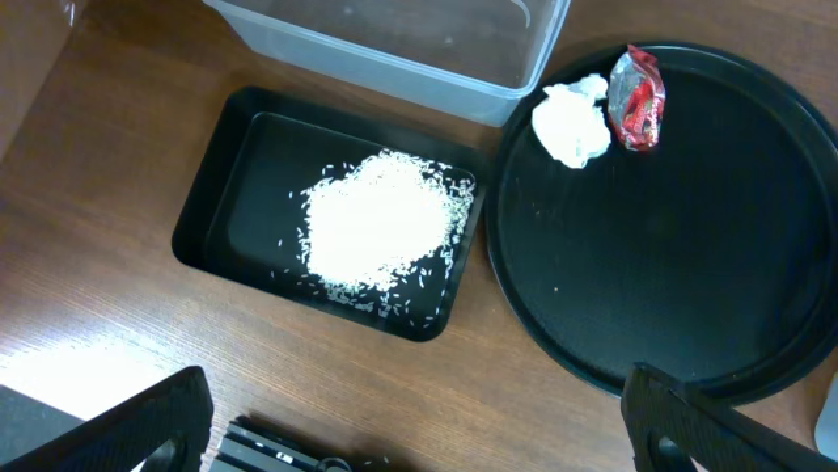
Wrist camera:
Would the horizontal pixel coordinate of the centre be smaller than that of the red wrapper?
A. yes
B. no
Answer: A.
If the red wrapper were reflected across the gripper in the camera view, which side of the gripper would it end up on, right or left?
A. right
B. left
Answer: B.
